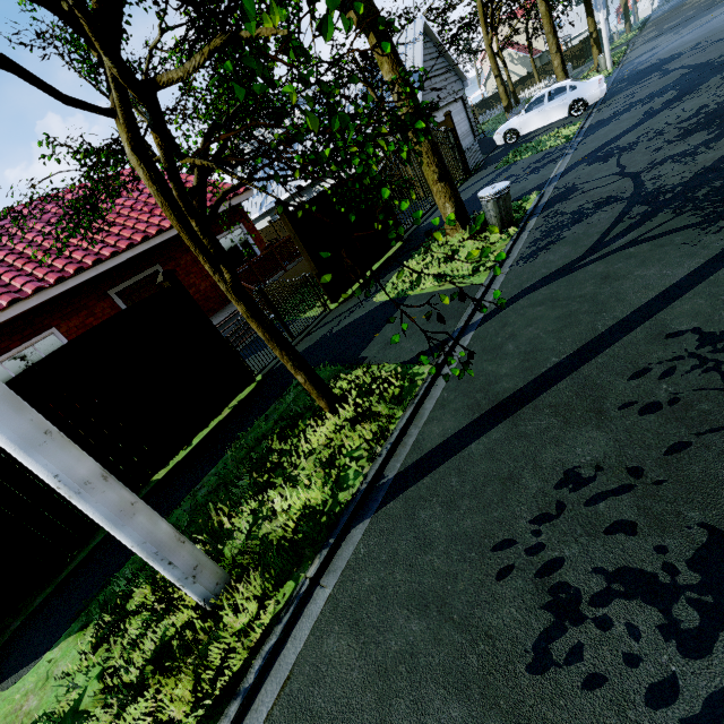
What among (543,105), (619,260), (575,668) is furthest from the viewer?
(543,105)

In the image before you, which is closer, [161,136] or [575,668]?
[575,668]

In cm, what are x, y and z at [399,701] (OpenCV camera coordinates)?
(23, 203, 216)

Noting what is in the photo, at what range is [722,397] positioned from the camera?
2695 millimetres

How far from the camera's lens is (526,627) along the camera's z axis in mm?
2154

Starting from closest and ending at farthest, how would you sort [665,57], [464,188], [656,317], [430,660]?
[430,660] → [656,317] → [464,188] → [665,57]

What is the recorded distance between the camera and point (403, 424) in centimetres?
423

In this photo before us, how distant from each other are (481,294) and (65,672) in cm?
689

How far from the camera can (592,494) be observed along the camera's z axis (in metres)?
2.59

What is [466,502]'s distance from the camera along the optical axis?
3.03 m

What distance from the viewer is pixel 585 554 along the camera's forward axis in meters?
2.31

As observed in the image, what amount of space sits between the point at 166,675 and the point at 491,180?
48.5 feet

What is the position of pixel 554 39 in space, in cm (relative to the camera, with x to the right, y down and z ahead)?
(952, -1593, 1786)

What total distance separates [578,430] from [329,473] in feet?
8.44

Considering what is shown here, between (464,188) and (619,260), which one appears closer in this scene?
(619,260)

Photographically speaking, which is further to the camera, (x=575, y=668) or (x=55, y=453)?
(x=55, y=453)

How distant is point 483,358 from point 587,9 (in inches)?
1410

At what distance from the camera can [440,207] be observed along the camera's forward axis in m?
9.00

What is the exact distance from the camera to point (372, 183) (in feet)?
13.8

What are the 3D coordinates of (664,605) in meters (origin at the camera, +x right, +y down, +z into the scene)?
(1.62, 1.31, 1.94)

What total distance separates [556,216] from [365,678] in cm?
808

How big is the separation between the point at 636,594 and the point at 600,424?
1.33 m

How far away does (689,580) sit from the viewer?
1.97 metres
